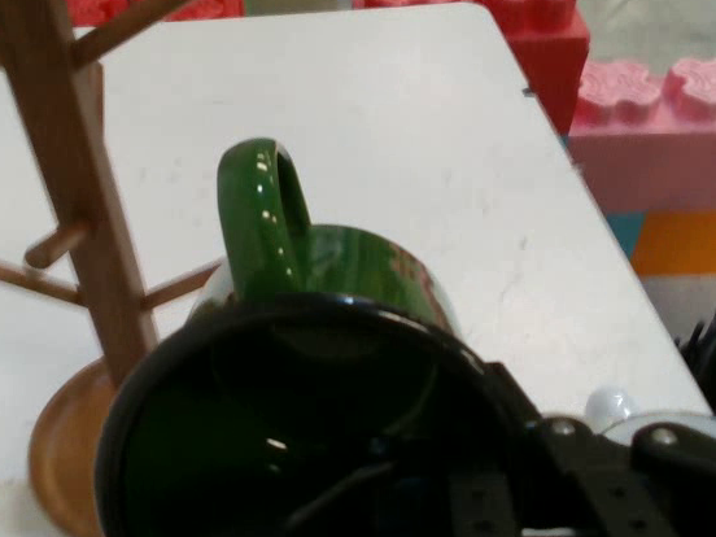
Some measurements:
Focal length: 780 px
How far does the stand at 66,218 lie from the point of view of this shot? Around 313 mm
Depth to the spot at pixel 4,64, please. Around 267 mm
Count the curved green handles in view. There is one curved green handle.
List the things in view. A green mug, a wooden stand with pegs, a white table, large toy bricks and black gripper parts are in view.
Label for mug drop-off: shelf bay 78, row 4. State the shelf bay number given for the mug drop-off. Shelf bay 78.
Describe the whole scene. A shiny green mug with a dark rim is close to the camera, above a white table. A wooden stand with pegs and a round base is on the left, and black gripper parts show at the lower right. Large colorful toy bricks are visible beyond the table.
